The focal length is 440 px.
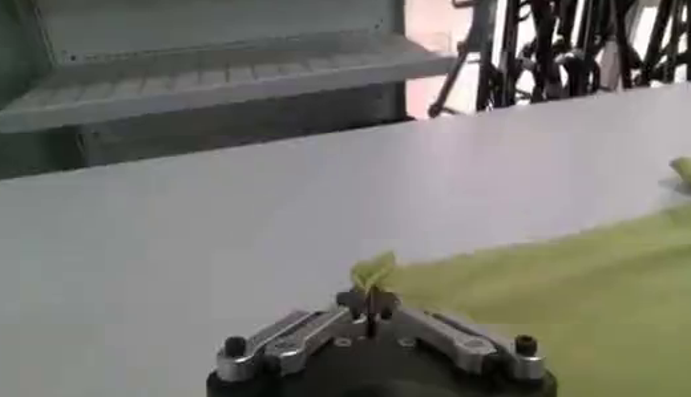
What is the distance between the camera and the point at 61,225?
1.037 feet

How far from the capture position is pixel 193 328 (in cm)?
22.5

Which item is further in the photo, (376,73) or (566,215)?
(376,73)

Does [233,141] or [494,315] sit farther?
[233,141]

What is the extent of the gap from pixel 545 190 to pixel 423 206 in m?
0.095

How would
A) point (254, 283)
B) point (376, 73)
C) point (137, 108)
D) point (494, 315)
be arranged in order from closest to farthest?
point (494, 315)
point (254, 283)
point (137, 108)
point (376, 73)

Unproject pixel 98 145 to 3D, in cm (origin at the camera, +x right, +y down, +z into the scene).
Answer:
(-64.9, -14.0, 113.8)

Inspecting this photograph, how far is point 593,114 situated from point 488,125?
115 mm

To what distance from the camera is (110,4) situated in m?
1.028

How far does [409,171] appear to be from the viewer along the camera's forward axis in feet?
1.193

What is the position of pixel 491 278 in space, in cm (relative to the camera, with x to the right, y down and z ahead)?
(8.2, 4.5, 24.9)

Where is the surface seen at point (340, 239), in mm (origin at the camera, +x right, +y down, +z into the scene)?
(-3, 27, 287)

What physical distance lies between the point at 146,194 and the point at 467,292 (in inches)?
10.12

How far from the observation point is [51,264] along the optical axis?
276mm

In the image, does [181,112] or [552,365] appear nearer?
[552,365]

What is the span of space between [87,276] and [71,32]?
102.2cm

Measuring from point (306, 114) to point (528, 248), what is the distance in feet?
3.438

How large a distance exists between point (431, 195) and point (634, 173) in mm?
165

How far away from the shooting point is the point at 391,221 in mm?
303

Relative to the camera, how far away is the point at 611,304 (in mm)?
229

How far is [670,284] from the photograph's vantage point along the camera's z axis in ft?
0.786

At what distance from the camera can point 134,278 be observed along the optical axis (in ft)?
0.857

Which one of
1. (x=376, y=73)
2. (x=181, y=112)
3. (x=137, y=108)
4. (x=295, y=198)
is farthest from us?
(x=181, y=112)
